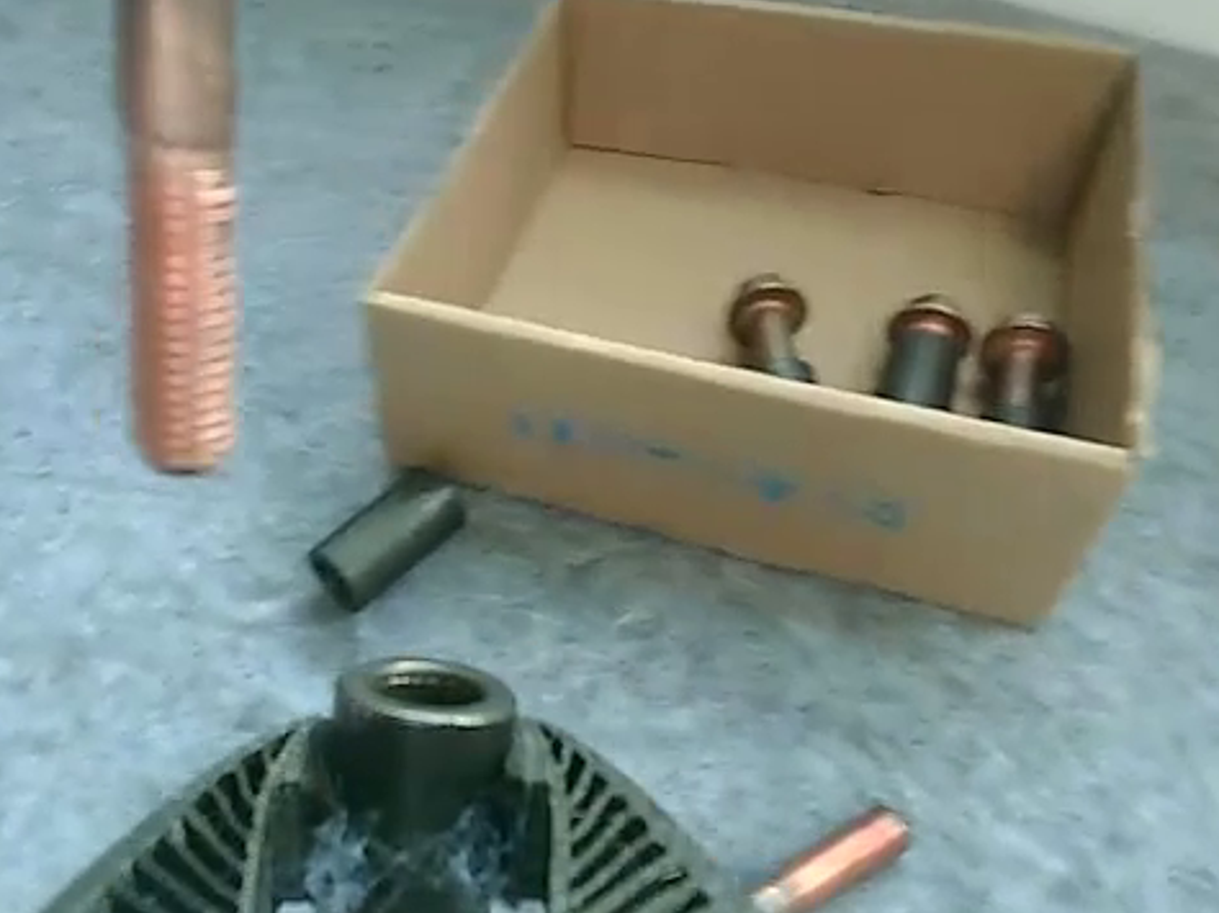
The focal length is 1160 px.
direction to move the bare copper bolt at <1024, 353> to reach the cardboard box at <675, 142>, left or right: left
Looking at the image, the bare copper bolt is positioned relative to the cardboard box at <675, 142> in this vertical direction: down.
